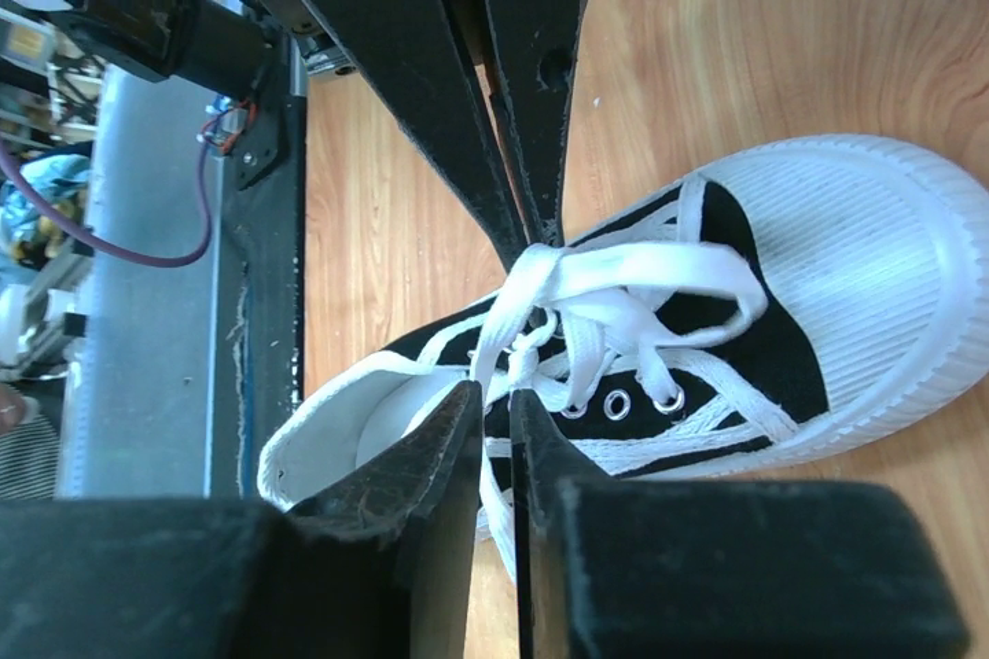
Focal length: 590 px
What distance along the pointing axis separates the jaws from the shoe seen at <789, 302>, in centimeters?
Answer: Estimated 1.7 cm.
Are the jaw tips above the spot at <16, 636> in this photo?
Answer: Yes.
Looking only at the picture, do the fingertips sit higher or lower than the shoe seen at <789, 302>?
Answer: In the picture, the fingertips appear lower than the shoe seen at <789, 302>.
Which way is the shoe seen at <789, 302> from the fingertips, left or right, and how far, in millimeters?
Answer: Maybe 74 mm to the right.
